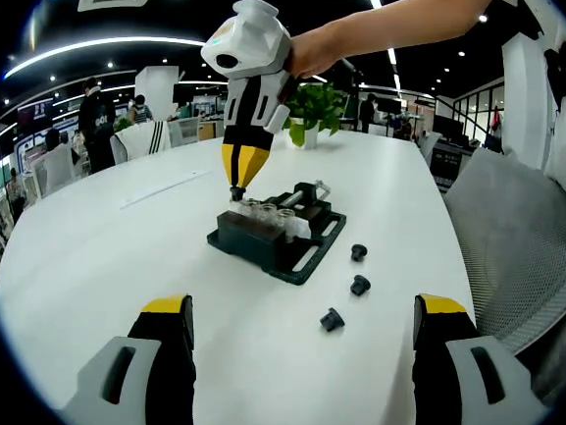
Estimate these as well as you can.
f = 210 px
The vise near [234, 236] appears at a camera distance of 21.3 cm.
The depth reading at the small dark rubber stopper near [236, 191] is 22.6 cm.
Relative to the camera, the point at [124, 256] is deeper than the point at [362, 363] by 10.2 cm.
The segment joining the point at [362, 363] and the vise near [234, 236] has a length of 16.8 cm.
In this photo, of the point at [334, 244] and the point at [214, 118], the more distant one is the point at [214, 118].
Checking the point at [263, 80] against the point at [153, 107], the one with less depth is the point at [263, 80].
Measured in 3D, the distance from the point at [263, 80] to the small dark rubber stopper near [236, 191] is 12.5 cm.
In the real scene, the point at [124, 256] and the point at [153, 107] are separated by 570.6 cm, point to point.
